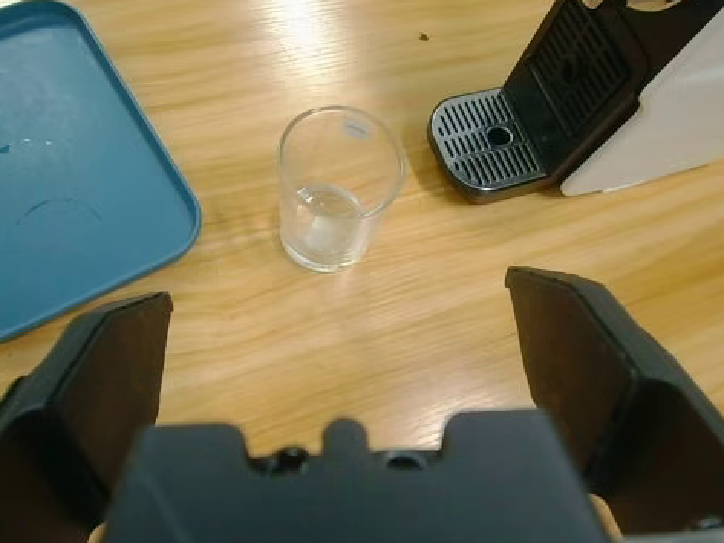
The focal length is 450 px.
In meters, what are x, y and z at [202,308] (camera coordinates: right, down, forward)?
(-0.104, 0.024, 0.291)

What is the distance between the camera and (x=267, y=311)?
0.30 meters

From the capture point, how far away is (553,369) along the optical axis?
0.333ft

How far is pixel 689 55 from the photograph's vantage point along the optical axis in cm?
25.5

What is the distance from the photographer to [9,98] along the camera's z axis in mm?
321

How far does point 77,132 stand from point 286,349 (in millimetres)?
215

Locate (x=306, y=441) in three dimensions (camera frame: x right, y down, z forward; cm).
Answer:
(-3.4, 10.6, 27.1)

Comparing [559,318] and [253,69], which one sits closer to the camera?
[559,318]

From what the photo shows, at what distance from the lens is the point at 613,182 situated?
0.39 meters

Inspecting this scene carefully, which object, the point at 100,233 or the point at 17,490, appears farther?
the point at 100,233

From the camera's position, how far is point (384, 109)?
388 millimetres

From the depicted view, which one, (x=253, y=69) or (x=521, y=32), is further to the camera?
(x=521, y=32)

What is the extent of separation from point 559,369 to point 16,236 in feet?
1.08

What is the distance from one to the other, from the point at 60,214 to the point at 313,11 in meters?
0.27

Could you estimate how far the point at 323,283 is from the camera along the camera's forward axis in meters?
0.32

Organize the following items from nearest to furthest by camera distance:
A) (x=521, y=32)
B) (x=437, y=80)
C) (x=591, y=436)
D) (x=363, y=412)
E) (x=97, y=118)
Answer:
(x=591, y=436)
(x=363, y=412)
(x=97, y=118)
(x=437, y=80)
(x=521, y=32)

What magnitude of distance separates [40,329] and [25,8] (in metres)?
0.25

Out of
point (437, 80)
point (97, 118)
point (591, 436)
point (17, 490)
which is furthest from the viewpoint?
point (437, 80)

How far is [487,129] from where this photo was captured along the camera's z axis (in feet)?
1.20

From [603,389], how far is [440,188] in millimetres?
298

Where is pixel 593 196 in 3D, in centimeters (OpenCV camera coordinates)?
(18.8, -6.0, 39.6)

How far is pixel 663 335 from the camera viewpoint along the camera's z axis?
1.169ft

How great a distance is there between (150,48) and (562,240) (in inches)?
13.91
